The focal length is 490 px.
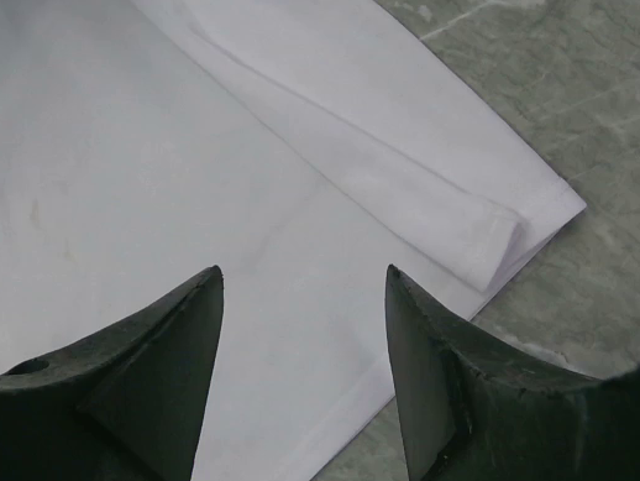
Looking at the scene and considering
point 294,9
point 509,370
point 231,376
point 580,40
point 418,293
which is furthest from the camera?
point 231,376

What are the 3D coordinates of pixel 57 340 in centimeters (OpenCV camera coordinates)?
(-16.9, 6.4, 31.3)

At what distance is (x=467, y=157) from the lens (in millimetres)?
248

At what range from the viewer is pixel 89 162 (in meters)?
0.299

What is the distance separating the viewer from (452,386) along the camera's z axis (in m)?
0.074

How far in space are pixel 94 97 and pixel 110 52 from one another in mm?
29

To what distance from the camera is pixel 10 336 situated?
322mm

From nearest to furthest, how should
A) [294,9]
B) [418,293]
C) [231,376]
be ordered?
[418,293] < [294,9] < [231,376]

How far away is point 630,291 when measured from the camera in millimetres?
236

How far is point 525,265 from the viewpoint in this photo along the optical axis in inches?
9.67

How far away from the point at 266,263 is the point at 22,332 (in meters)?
0.177

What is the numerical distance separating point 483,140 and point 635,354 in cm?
12.8

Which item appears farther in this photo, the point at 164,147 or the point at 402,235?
the point at 164,147

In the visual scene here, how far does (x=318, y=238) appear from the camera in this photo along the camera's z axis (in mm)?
269

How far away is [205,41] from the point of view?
0.276m

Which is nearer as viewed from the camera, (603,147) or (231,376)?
(603,147)

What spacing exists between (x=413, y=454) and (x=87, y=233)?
0.263m

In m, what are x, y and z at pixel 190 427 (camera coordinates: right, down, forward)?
(-0.030, 0.044, 0.115)

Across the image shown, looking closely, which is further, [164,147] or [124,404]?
[164,147]

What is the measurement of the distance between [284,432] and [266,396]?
2.3 cm

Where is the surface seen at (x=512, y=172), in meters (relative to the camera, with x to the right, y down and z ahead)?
(0.097, -0.034, 0.243)

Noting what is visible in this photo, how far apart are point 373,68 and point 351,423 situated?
193 mm

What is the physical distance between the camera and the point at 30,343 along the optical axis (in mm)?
318
